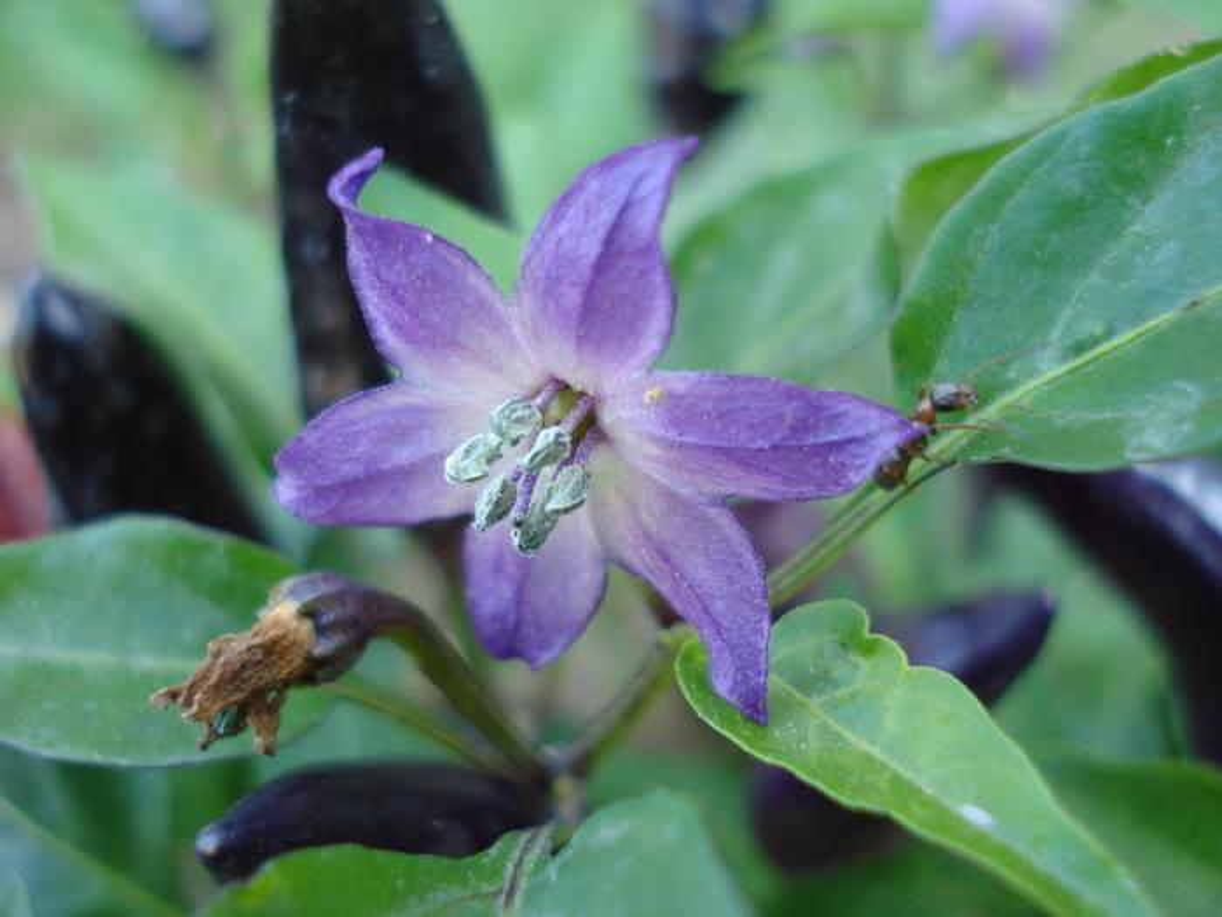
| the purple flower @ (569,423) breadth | 0.022m |
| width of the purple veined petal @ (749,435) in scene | 0.005m |
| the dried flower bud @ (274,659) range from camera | 0.063m |
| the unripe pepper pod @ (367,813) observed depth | 0.068m |
